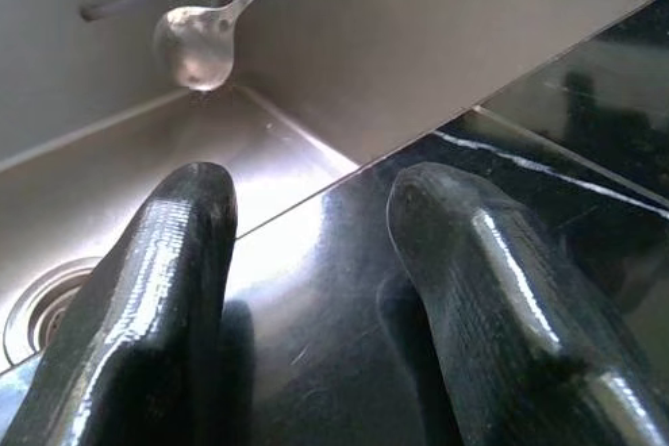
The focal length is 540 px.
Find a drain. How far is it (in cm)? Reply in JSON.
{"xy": [37, 314], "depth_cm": 40.2}
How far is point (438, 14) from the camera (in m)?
0.35
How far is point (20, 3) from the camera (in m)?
0.47
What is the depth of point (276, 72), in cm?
53.5
